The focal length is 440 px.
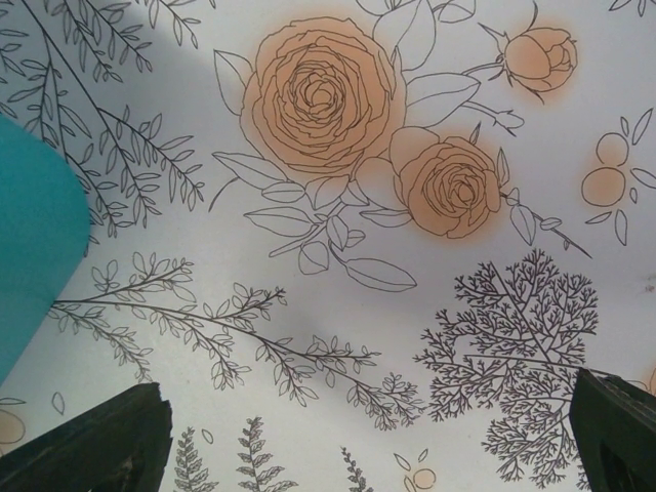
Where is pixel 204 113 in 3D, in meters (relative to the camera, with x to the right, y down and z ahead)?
(-0.031, -0.034, 0.115)

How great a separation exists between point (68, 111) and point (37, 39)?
1.7 centimetres

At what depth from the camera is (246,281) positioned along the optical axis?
12.4cm

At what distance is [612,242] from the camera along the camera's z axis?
0.117 meters

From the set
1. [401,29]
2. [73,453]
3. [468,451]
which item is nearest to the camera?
[73,453]

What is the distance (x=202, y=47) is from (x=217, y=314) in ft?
0.227

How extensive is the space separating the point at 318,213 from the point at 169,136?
4.2 cm

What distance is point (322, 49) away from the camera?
111 mm

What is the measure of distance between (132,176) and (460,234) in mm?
88

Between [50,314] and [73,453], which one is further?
[50,314]

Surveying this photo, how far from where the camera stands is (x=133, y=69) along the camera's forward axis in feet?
0.372

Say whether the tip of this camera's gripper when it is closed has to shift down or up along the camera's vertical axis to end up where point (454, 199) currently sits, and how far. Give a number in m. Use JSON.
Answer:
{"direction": "up", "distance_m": 0.047}

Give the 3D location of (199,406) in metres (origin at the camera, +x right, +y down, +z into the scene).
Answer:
(-0.037, 0.047, 0.132)

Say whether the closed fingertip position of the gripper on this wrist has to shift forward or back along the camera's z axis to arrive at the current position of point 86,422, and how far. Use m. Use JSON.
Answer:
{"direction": "back", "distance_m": 0.017}

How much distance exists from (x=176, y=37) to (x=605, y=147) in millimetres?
115

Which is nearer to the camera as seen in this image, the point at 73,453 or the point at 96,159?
the point at 73,453

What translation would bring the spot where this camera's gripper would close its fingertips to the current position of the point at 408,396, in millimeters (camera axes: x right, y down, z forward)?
(13, 10, 35)

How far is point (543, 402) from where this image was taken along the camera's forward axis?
0.420ft

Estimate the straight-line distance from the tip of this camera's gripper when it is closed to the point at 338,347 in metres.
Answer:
0.034

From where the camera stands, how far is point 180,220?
4.75 inches

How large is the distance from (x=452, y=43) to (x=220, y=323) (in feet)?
0.318

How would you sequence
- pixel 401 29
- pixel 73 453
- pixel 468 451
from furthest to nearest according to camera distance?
pixel 468 451 > pixel 401 29 > pixel 73 453

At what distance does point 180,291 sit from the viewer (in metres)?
0.125

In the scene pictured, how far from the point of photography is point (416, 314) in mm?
124

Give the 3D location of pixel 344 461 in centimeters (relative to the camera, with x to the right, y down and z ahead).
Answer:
(0.5, 6.6, 13.4)

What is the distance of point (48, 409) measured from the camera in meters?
0.133

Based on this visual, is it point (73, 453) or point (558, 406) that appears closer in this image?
point (73, 453)
